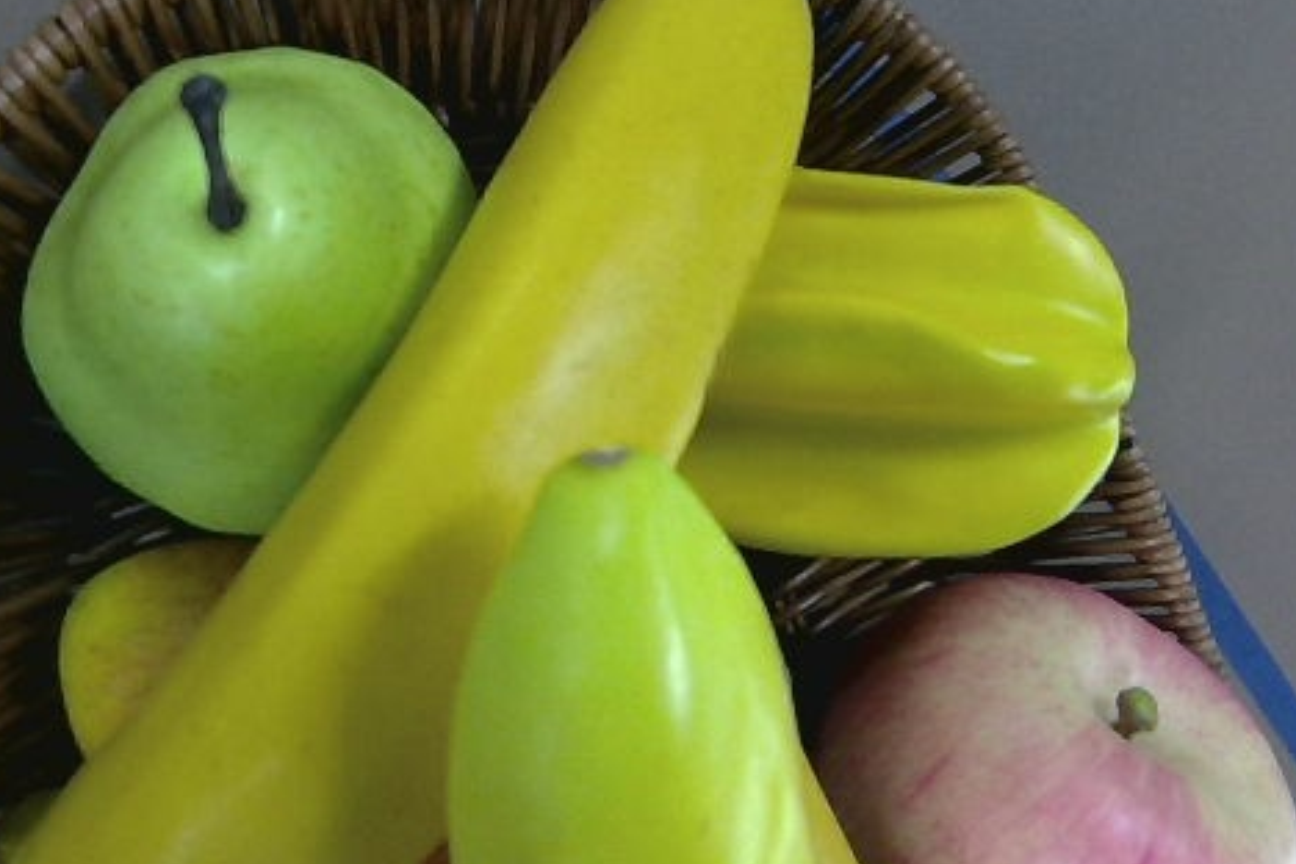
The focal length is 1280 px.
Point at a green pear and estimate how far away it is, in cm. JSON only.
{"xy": [256, 222], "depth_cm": 15.9}
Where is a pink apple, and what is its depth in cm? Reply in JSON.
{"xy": [1050, 851], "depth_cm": 20.4}
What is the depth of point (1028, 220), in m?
0.212
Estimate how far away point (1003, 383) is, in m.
0.196
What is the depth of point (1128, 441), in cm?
24.8
